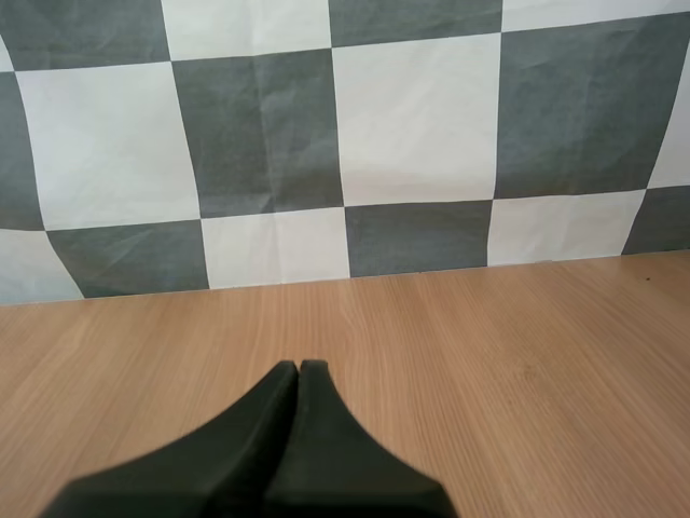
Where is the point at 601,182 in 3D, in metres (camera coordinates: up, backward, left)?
(0.084, -0.430, -0.263)

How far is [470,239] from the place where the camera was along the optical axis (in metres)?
0.461

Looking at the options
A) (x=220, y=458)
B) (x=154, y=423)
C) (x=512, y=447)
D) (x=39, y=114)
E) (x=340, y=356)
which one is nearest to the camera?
(x=220, y=458)

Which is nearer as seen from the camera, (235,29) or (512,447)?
(512,447)

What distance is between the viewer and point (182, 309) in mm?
432

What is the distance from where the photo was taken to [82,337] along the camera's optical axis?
1.300 feet

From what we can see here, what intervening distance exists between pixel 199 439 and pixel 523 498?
23.7cm

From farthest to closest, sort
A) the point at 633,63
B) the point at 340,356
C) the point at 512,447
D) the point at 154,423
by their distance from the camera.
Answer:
1. the point at 633,63
2. the point at 340,356
3. the point at 154,423
4. the point at 512,447

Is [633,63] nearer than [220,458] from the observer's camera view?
No

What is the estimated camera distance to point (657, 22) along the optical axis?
0.367 meters

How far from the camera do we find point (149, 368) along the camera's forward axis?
353 millimetres

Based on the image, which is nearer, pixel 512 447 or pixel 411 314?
pixel 512 447

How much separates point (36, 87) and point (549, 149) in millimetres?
509

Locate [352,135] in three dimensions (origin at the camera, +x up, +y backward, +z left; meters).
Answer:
(0.129, -0.422, -0.004)

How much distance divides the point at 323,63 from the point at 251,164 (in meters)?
0.124

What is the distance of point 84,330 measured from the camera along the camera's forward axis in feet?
1.329

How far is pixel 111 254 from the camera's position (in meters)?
0.453

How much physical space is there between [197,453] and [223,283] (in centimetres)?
42.1

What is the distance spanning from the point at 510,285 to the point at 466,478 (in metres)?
0.239

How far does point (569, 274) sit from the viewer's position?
449 millimetres

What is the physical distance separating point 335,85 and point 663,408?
378 mm

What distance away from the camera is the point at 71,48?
39.3 cm

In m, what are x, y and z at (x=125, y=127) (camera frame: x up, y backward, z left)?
(0.137, -0.418, 0.224)
